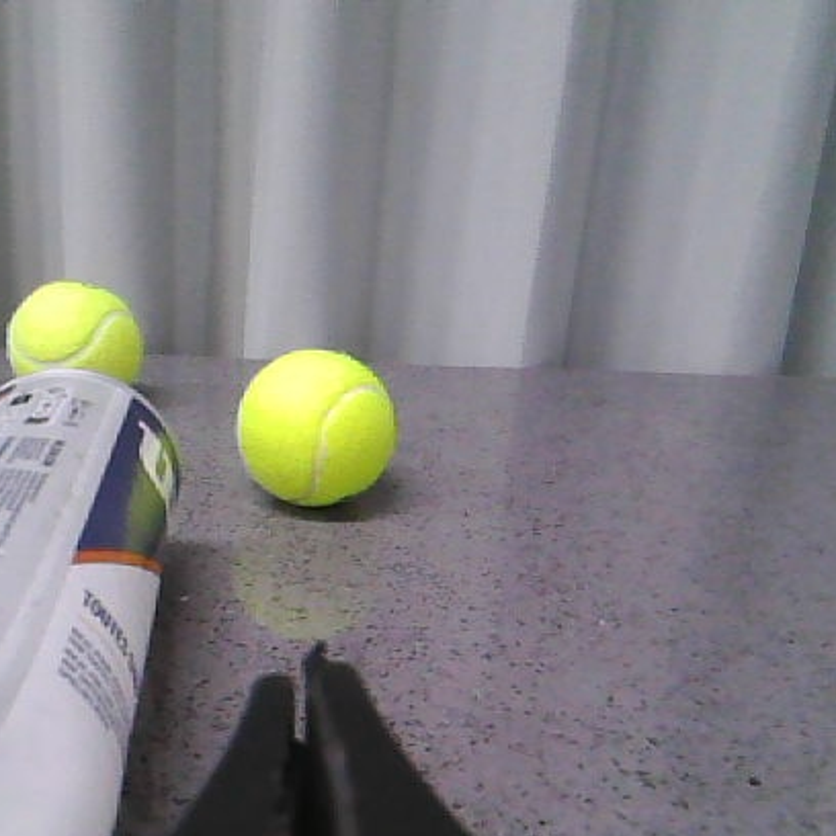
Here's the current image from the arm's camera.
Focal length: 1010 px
Q: how wide is the ball seen at [316, 419], more than 0.05 m? Format: JSON
A: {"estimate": true}
